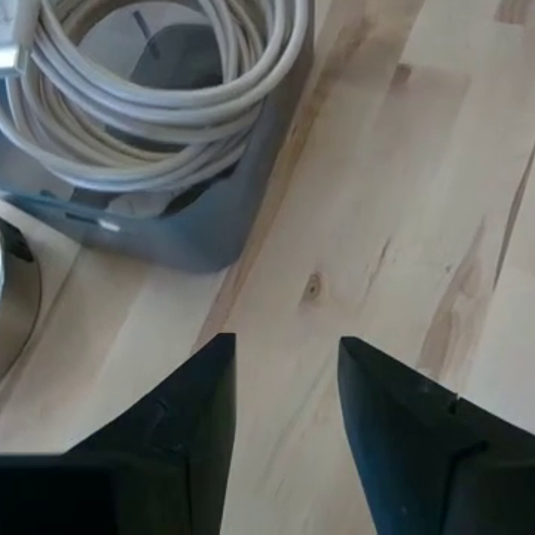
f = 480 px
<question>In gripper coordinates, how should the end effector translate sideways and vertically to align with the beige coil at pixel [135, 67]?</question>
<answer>8.9 cm left, then 7.6 cm up</answer>
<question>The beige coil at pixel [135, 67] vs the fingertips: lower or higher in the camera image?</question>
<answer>higher</answer>
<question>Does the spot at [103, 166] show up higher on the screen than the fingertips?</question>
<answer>yes</answer>
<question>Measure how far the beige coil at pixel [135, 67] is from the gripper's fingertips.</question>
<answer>30.4 cm</answer>
